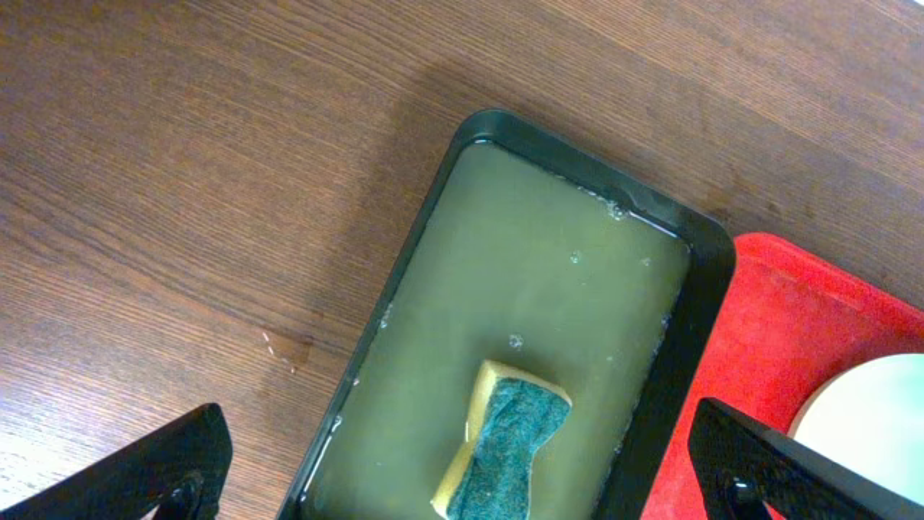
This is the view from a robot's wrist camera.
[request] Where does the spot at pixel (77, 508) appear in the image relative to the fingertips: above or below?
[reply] Below
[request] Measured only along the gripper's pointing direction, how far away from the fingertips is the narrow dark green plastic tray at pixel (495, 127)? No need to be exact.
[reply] Roughly 0.22m
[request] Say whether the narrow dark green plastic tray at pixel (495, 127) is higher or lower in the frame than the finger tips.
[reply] Higher
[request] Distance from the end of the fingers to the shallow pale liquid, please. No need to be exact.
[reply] Roughly 0.22m
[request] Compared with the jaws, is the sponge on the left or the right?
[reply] Right
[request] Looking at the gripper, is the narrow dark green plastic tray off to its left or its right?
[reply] Right
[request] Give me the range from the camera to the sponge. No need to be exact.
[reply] Roughly 0.27m
